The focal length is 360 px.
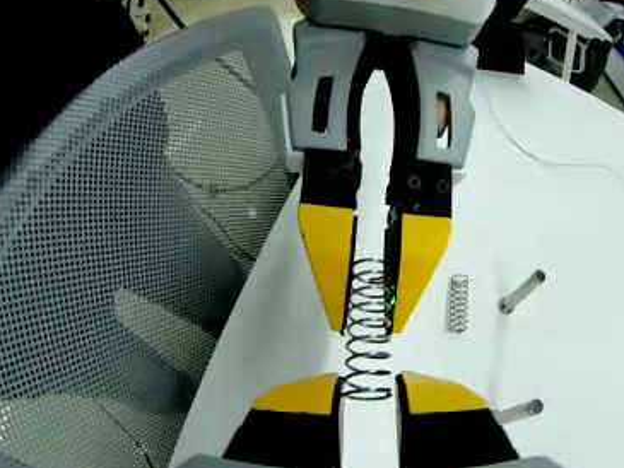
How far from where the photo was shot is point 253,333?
262mm

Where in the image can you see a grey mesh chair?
[110,262]

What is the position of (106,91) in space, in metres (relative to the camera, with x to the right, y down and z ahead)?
(-0.141, -0.090, 0.199)

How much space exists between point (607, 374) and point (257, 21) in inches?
18.84

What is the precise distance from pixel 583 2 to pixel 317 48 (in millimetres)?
2995

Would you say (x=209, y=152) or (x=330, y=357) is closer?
(x=330, y=357)

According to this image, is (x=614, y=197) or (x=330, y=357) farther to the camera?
(x=614, y=197)

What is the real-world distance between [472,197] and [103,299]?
14.41 inches

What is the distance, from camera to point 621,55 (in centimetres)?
255.7

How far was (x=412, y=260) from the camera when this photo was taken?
134mm

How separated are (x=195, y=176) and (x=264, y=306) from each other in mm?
122

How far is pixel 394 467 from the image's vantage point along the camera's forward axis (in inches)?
8.19

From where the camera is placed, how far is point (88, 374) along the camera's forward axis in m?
0.201

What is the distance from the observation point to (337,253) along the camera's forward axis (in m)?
0.135

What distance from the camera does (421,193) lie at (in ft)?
0.444

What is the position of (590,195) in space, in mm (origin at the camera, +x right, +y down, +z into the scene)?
(390, -48, 396)

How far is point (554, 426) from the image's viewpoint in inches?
8.66

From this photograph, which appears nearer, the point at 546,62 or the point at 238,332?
the point at 238,332
